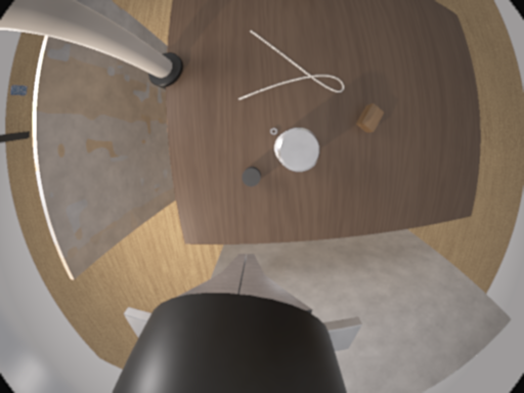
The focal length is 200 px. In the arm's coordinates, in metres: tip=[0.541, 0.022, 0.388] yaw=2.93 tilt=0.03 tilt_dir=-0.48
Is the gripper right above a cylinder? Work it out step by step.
Cylinder: pixel (251, 176)
Spot straight below the gripper: (259, 180)
Error right in the image ≈ -0.017 m
Error up in the image ≈ 0.015 m
Image right, in the arm's axes = (cos(yaw), sin(yaw)) = (cos(2.93), sin(2.93)) = (-0.978, 0.210)
Image up, in the arm's axes = (-sin(yaw), cos(yaw)) = (-0.210, -0.978)
Move = error right × image right + error up × image up = -0.017 × (-0.978, 0.210) + 0.015 × (-0.210, -0.978) = (0.013, -0.018) m
Goal = tip + move = (0.541, 0.022) + (0.013, -0.018) = (0.554, 0.004) m
Distance to move = √(0.013² + (-0.018)²) = 0.022 m
Lined up (within 0.02 m)? 0.022 ≥ 0.02, so no
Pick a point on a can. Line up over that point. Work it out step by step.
Can: pixel (298, 149)
Spot straight below the gripper: (259, 180)
Error right in the image ≈ 0.066 m
Error up in the image ≈ 0.074 m
Image right, in the arm's axes = (cos(yaw), sin(yaw)) = (cos(2.93), sin(2.93)) = (-0.978, 0.210)
Image up, in the arm's axes = (-sin(yaw), cos(yaw)) = (-0.210, -0.978)
Move = error right × image right + error up × image up = 0.066 × (-0.978, 0.210) + 0.074 × (-0.210, -0.978) = (-0.080, -0.059) m
Goal = tip + move = (0.541, 0.022) + (-0.080, -0.059) = (0.461, -0.037) m
Distance to move = √((-0.080)² + (-0.059)²) = 0.099 m
Lined up before moving (within 0.02 m)? 0.099 ≥ 0.02, so no
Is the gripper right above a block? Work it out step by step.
Block: pixel (369, 118)
Spot straight below the gripper: (259, 180)
Error right in the image ≈ 0.240 m
Error up in the image ≈ 0.155 m
Image right, in the arm's axes = (cos(yaw), sin(yaw)) = (cos(2.93), sin(2.93)) = (-0.978, 0.210)
Image up, in the arm's axes = (-sin(yaw), cos(yaw)) = (-0.210, -0.978)
Move = error right × image right + error up × image up = 0.240 × (-0.978, 0.210) + 0.155 × (-0.210, -0.978) = (-0.267, -0.101) m
Goal = tip + move = (0.541, 0.022) + (-0.267, -0.101) = (0.274, -0.079) m
Distance to move = √((-0.267)² + (-0.101)²) = 0.285 m
Lined up (within 0.02 m)? 0.285 ≥ 0.02, so no
